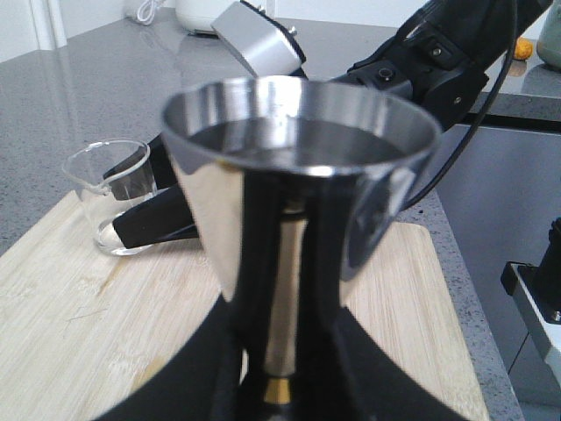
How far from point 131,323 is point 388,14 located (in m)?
1.212

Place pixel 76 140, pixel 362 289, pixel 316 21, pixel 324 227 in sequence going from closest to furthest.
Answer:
pixel 324 227 < pixel 362 289 < pixel 76 140 < pixel 316 21

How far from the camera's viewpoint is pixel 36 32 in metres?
0.754

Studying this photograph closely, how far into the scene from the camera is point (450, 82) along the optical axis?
0.286 metres

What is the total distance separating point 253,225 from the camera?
6.5 centimetres

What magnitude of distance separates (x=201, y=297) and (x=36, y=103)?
43.2 cm

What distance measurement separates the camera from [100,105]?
1.828 feet

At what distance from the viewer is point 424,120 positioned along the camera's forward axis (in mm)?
89

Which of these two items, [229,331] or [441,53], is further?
[441,53]

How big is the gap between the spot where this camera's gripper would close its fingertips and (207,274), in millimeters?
161

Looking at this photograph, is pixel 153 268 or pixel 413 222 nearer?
pixel 153 268

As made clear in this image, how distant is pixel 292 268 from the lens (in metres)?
0.069

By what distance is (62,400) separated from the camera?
193 mm

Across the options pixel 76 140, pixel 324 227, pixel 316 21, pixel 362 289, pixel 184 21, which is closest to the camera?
pixel 324 227

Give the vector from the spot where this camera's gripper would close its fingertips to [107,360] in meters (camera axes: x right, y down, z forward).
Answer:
(-0.084, 0.049, 0.096)

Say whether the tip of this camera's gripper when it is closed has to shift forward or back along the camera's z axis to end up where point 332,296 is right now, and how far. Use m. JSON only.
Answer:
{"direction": "back", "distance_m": 0.039}

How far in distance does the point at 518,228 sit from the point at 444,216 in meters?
0.541

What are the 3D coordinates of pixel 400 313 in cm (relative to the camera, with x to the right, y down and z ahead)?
(6.9, 7.0, 25.2)

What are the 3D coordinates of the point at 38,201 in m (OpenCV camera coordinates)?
(-0.200, 0.007, 0.360)

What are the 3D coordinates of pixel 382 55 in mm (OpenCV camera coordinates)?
(72, -97, 306)

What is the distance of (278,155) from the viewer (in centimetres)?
9.7

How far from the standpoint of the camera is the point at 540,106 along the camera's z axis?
2.411 ft

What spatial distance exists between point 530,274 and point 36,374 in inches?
17.80

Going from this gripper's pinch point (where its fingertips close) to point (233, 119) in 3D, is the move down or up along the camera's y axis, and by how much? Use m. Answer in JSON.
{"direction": "up", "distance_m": 0.049}

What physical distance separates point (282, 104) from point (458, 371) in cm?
18.8

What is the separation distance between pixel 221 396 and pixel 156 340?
0.574 ft

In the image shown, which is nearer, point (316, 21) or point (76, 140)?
point (76, 140)
